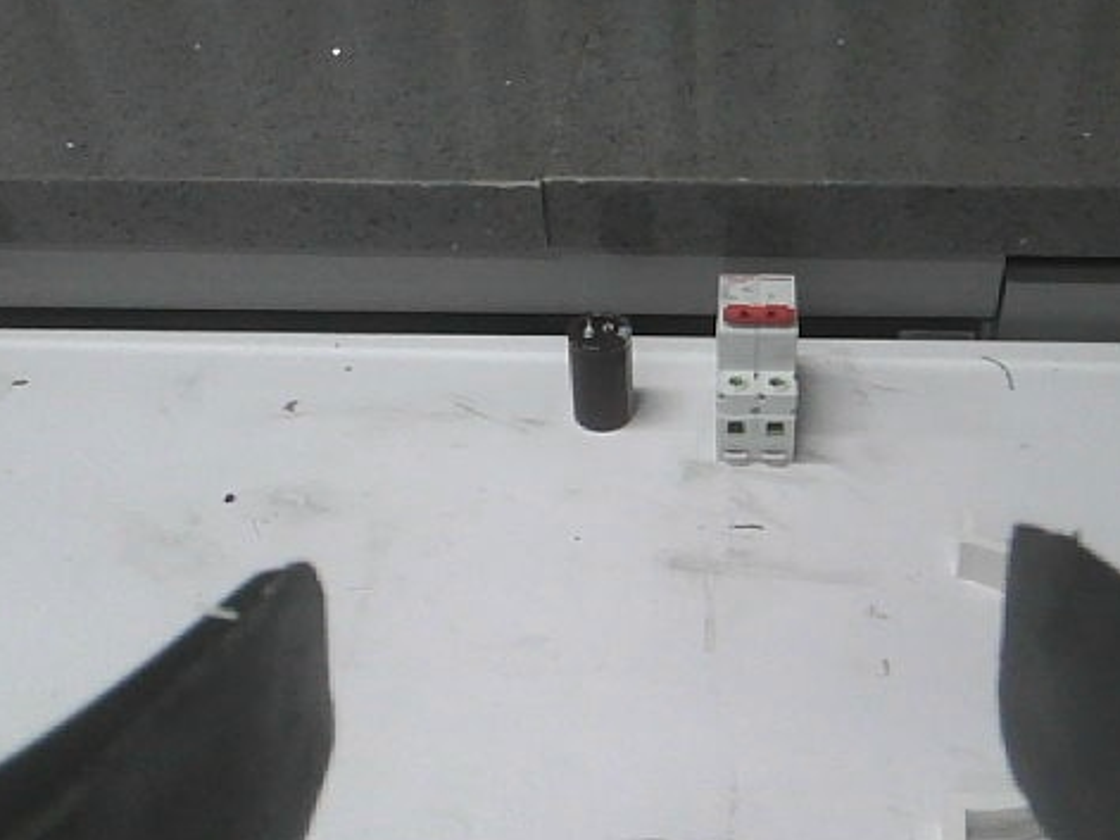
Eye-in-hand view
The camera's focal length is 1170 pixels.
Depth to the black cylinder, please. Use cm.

52.8

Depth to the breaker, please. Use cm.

51.0

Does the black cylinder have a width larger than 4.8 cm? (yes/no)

no

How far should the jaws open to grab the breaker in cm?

3.5

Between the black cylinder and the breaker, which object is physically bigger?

breaker

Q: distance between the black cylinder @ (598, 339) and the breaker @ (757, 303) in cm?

7.4

